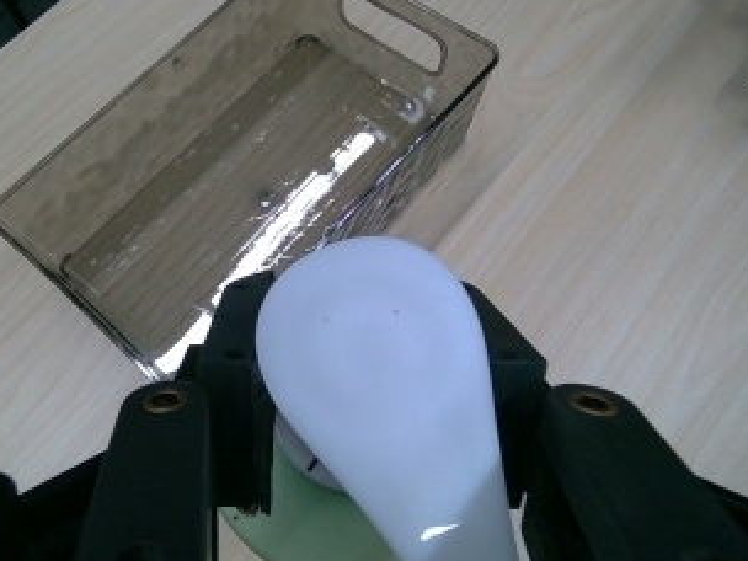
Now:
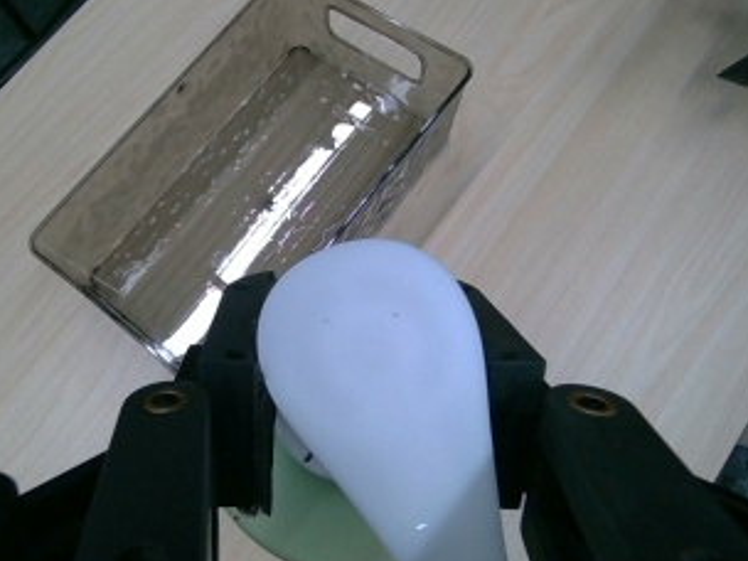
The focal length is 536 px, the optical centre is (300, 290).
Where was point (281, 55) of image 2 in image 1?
[289, 43]
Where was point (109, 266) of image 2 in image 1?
[83, 255]
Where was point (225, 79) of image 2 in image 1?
[225, 60]
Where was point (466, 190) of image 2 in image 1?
[483, 194]
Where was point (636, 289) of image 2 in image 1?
[669, 310]
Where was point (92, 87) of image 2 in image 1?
[82, 66]
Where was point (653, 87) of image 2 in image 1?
[686, 97]
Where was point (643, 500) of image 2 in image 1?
on the gripper
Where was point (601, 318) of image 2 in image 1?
[631, 341]
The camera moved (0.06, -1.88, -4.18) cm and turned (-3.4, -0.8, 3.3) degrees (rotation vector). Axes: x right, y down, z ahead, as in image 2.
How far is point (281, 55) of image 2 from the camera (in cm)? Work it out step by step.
Match in image 1: (289, 43)
Lens distortion: small
Without the rotation = (289, 43) rotated by (3.4, 0.8, -3.3) degrees = (281, 4)
Shift in y = 4 - 55 = -51 px
Pixels from centre = 4 - 290 = -286 px
Depth = (focal length · move down - pixels from centre · move ahead) / shift = (536 · (-1.88) - (-286) · (-4.18)) / (-51) = (-1007.68 - 1195.48) / (-51) = -2203.16 / (-51) = 43.2 cm
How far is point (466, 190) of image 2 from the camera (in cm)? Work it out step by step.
Match in image 1: (483, 194)
Lens distortion: small
Without the rotation = (483, 194) rotated by (3.4, 0.8, -3.3) degrees = (487, 149)
Shift in y = 149 - 190 = -41 px
Pixels from centre = 149 - 290 = -141 px
Depth = (focal length · move down - pixels from centre · move ahead) / shift = (536 · (-1.88) - (-141) · (-4.18)) / (-41) = (-1007.68 - 589.38) / (-41) = -1597.06 / (-41) = 39.0 cm
